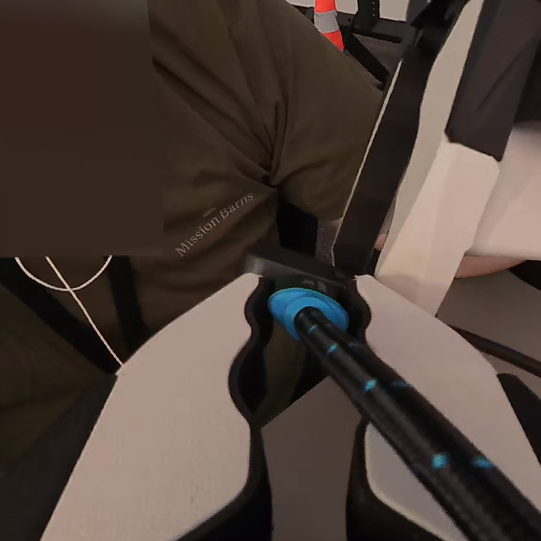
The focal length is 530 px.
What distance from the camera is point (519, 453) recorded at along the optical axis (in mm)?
74

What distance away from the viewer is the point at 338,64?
1.300ft

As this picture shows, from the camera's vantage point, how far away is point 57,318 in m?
0.34

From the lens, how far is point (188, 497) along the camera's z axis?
7.1 cm

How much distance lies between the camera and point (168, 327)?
10.9 cm

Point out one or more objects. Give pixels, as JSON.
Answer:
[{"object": "cable", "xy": [469, 479]}]

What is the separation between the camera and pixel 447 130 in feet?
0.40
